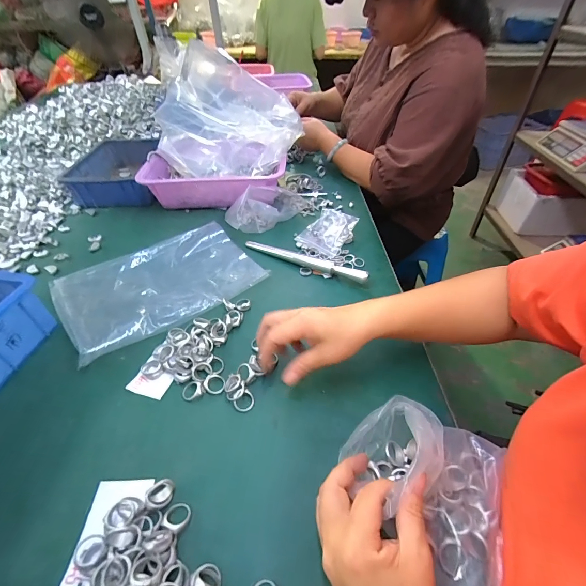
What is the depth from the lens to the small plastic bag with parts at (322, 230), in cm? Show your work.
Edge pixels: (296, 245), (358, 219)
Real size across the line of sight ≈ 13.0 cm
Size in the image = √((358 − 296)² + (245 − 219)²) = 67 px
Focal length ≈ 310 px
Depth = focal length × real size ÷ size in the image = 310 × 13.0 ÷ 67 = 60.1 cm
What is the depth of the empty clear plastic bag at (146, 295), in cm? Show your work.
Edge pixels: (64, 329), (243, 250)
Real size across the line of sight ≈ 32.3 cm
Size in the image = √((243 − 64)² + (329 − 250)²) = 196 px
Depth = focal length × real size ÷ size in the image = 310 × 32.3 ÷ 196 = 51.1 cm
